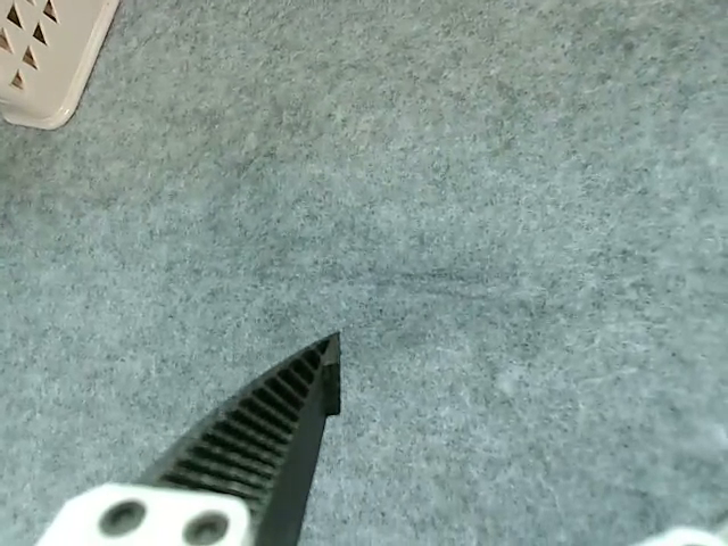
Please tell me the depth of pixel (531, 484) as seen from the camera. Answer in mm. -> 174 millimeters.
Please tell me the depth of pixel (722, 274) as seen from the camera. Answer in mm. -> 169 millimeters.
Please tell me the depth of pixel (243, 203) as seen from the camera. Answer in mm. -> 251 millimeters.
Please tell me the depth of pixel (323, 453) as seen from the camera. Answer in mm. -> 204 millimeters.
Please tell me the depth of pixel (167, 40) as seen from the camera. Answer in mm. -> 302 millimeters.
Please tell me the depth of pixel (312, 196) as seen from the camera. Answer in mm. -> 237 millimeters.
